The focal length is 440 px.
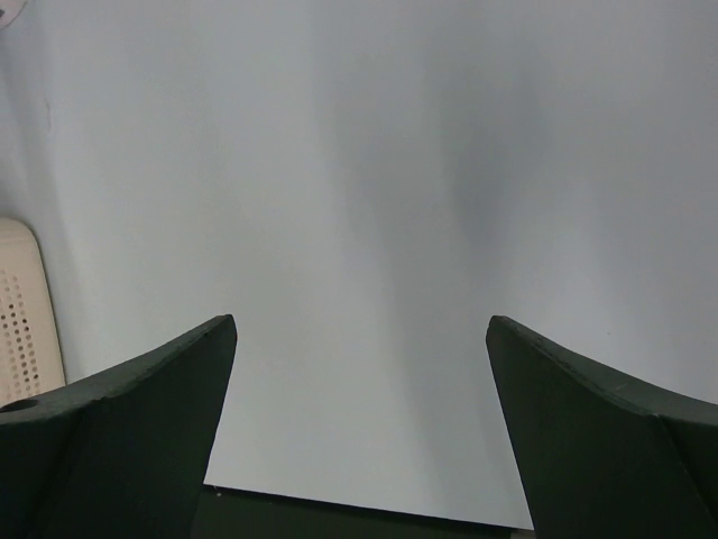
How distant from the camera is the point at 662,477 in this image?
0.062 m

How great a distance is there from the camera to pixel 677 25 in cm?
24.0

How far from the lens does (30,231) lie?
54.9 centimetres

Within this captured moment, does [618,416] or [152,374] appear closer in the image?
[618,416]

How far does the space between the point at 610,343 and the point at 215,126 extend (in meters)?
0.356

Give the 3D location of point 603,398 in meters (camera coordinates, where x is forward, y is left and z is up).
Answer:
(0.079, -0.045, -0.024)

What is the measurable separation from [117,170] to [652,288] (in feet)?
1.598

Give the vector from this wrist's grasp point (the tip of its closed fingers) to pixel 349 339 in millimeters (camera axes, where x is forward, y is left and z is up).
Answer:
(221, 6, -45)

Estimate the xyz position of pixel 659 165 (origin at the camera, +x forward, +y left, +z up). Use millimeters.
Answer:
(253, -176, 58)

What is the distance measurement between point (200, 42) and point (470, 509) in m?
0.455

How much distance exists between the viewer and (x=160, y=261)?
0.457 metres

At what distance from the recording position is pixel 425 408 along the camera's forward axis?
0.351 m

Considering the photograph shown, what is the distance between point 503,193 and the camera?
29.5 cm

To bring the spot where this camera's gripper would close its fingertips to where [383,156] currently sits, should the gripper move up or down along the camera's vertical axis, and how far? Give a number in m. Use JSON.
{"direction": "up", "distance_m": 0.097}

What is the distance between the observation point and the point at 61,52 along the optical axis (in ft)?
1.540

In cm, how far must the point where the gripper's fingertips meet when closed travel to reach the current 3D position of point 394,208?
19.3

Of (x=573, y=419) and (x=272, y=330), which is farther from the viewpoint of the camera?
(x=272, y=330)

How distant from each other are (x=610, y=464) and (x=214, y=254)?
0.392 m

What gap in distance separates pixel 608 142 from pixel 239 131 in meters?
0.283

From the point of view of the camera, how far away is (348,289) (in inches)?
14.24

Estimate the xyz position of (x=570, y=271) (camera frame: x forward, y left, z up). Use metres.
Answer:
(0.285, -0.139, -0.004)

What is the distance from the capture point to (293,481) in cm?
43.0

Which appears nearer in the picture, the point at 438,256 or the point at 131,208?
the point at 438,256

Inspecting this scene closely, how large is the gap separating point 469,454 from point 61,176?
520 mm

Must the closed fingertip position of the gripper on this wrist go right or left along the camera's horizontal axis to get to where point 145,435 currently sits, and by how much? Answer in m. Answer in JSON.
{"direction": "left", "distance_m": 0.043}

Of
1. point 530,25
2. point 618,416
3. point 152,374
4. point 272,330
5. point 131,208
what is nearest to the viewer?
point 618,416

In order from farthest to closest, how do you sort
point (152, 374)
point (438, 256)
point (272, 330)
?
point (272, 330) > point (438, 256) > point (152, 374)
